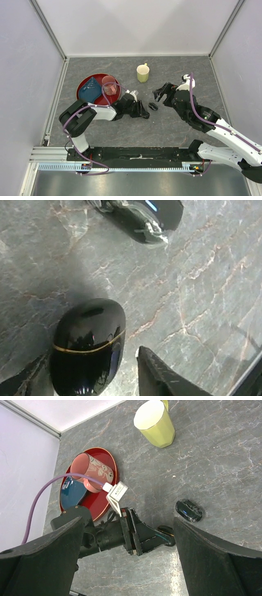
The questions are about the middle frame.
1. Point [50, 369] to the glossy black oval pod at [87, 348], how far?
20mm
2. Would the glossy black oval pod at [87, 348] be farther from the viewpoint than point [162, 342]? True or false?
false
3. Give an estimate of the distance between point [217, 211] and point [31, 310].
Straight line: 174mm.
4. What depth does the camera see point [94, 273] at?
I'd estimate 160mm.
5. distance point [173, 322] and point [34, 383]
About 149mm.
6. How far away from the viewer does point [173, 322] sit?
Around 233mm.
